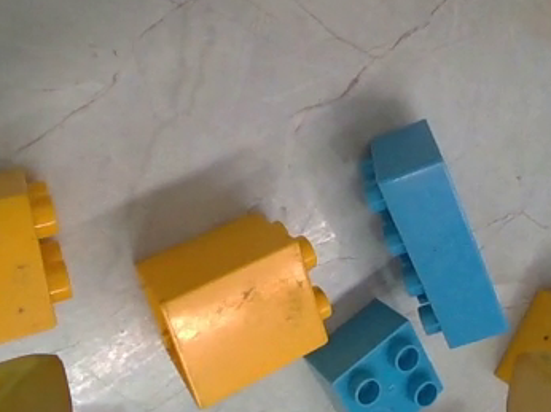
Query: In the camera's view, which way would the yellow brick seen at (236, 306) need to slide to line up with the light blue lego seen at (375, 369): right or left?
Result: Right.
Query: If a person has spotted the light blue lego seen at (375, 369), is looking leftward in the picture the right advice for finding the yellow brick seen at (236, 306)?
Result: Yes.
